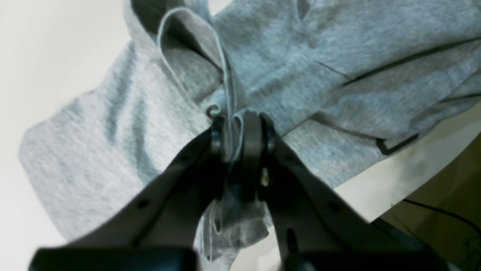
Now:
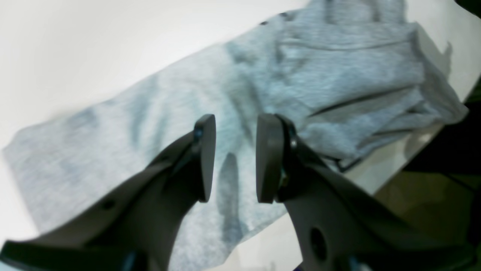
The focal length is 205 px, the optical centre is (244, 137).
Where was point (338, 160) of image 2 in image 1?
[382, 140]
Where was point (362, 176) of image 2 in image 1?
[417, 157]
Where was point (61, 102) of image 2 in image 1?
[55, 95]
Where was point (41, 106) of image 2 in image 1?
[38, 102]
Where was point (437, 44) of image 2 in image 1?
out of view
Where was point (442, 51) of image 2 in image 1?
out of view
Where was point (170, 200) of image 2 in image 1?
on the gripper
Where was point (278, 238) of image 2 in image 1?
hidden
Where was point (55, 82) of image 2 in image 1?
[45, 74]
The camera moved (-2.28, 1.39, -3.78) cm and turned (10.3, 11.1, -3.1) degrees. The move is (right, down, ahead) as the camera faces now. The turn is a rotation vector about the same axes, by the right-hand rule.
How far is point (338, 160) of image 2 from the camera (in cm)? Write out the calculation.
In image 1: (382, 140)
Lens distortion: small
With the camera's turn undone = (382, 140) rotated by (-10.3, -11.1, 3.1) degrees = (331, 181)
Shift in y = 181 − 160 = 21 px
Pixels from centre = 181 − 137 = 44 px
Depth = (focal length × move down − pixels from centre × move ahead) ÷ shift = (205 × 1.39 − 44 × (-3.78)) ÷ 21 = (284.95 − (-166.32)) ÷ 21 = 451.27 ÷ 21 = 21.5 cm
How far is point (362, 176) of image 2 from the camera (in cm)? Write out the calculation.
In image 1: (417, 157)
Lens distortion: small
With the camera's turn undone = (417, 157) rotated by (-10.3, -11.1, 3.1) degrees = (360, 198)
Shift in y = 198 − 176 = 22 px
Pixels from centre = 198 − 137 = 61 px
Depth = (focal length × move down − pixels from centre × move ahead) ÷ shift = (205 × 1.39 − 61 × (-3.78)) ÷ 22 = (284.95 − (-230.58)) ÷ 22 = 515.53 ÷ 22 = 23.4 cm
